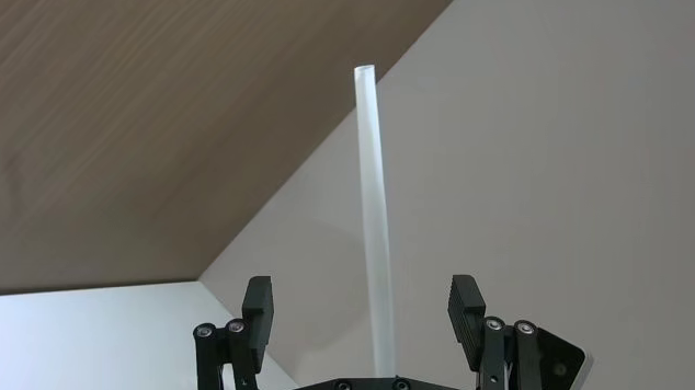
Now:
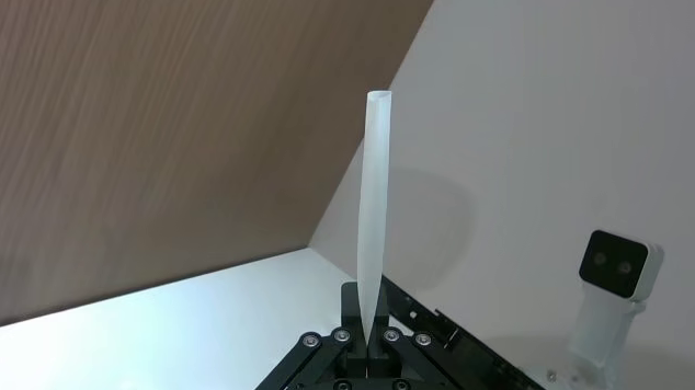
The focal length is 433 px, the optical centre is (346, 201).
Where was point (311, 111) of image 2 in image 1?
[253, 140]
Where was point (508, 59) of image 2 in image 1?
[442, 145]
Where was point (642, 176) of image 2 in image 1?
[535, 280]
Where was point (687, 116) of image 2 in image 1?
[578, 236]
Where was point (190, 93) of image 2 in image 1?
[143, 82]
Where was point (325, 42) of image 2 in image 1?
[289, 76]
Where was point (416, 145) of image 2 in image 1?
[339, 201]
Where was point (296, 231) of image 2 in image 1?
[192, 261]
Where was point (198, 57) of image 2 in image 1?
[168, 46]
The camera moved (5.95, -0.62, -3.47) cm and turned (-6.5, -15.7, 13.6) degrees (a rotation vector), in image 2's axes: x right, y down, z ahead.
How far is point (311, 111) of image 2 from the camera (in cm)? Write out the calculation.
In image 1: (253, 140)
Lens distortion: small
Corrected for the turn = (253, 140) rotated by (6.5, 15.7, -13.6) degrees = (354, 101)
Disparity in x = 354 − 311 = 43 px
Pixels from centre = 354 − 346 = 8 px
Depth = (focal length × move right − pixels from centre × move ahead) / disparity = (433 × 5.95 − 8 × (-3.47)) / 43 = (2576.35 − (-27.76)) / 43 = 2604.11 / 43 = 60.6 cm
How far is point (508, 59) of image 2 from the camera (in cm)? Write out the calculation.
In image 1: (442, 145)
Lens distortion: small
Corrected for the turn = (442, 145) rotated by (6.5, 15.7, -13.6) degrees = (556, 46)
Disparity in x = 556 − 508 = 48 px
Pixels from centre = 556 − 346 = 210 px
Depth = (focal length × move right − pixels from centre × move ahead) / disparity = (433 × 5.95 − 210 × (-3.47)) / 48 = (2576.35 − (-728.7)) / 48 = 3305.05 / 48 = 68.9 cm
